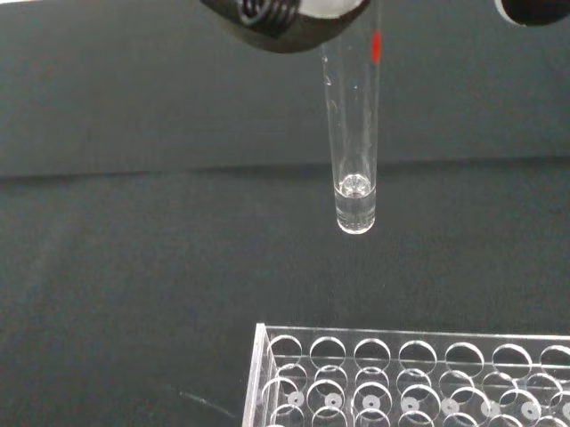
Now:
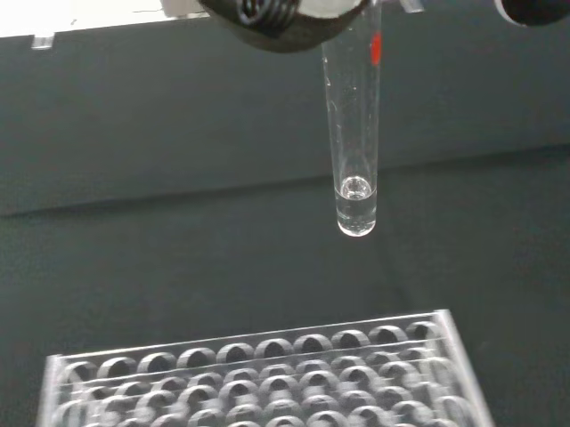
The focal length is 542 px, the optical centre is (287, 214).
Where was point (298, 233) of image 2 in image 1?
[511, 222]
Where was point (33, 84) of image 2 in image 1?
[217, 40]
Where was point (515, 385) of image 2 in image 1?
out of view
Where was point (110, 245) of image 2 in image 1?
[297, 212]
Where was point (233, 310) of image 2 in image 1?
[435, 301]
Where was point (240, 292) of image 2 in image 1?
[441, 281]
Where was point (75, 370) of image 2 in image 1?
[275, 342]
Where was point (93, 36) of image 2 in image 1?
out of view
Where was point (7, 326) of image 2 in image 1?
[195, 283]
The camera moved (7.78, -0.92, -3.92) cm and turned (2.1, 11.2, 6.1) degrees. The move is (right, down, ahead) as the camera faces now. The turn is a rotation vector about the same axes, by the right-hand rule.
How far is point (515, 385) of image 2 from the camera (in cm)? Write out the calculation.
Match in image 1: out of view, so can't triangulate
Depth by eye ≈ 39.0 cm
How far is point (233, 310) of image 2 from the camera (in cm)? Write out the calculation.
Match in image 1: (435, 301)
Lens distortion: small
With the camera's turn undone = (435, 301) rotated by (-2.1, -11.2, -6.1) degrees = (335, 308)
Disparity in x = 335 − 233 = 102 px
Pixels from centre = 335 − 287 = 48 px
Depth = (focal length × move right − pixels from centre × move ahead) / disparity = (542 × 7.78 − 48 × (-3.92)) / 102 = (4216.76 − (-188.16)) / 102 = 4404.92 / 102 = 43.2 cm
